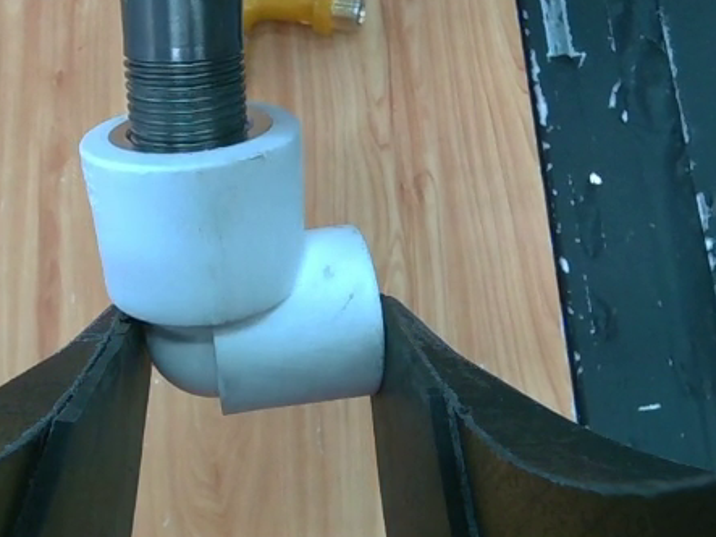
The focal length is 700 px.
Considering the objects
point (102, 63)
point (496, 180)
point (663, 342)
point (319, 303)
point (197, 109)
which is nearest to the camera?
point (197, 109)

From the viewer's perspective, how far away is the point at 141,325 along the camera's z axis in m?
0.121

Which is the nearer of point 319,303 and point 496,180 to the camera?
point 319,303

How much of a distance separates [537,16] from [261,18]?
142 millimetres

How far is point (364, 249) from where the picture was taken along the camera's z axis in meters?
0.128

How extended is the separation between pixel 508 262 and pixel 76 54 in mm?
271

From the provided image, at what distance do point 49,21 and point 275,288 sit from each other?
1.190 ft

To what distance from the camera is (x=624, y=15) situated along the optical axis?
0.353 metres

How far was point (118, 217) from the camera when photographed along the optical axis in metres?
0.105

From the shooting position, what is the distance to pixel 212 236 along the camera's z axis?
0.347 feet

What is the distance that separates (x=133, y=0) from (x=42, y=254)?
1.035 feet

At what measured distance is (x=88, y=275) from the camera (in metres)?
0.370

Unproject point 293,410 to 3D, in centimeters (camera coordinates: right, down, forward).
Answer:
(-3.3, 6.9, 34.7)

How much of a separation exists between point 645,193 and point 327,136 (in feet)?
0.506

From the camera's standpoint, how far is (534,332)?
0.339 meters

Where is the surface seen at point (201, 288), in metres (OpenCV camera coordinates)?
(-0.025, 0.003, 0.109)

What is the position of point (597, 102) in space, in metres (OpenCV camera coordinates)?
(0.114, -0.080, 0.349)

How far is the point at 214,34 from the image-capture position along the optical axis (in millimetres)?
99

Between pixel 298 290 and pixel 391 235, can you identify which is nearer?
pixel 298 290

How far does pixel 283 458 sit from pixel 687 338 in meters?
0.191

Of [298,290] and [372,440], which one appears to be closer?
[298,290]

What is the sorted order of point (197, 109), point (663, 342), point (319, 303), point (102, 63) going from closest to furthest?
point (197, 109) < point (319, 303) < point (663, 342) < point (102, 63)

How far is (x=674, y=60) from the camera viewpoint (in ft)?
1.132
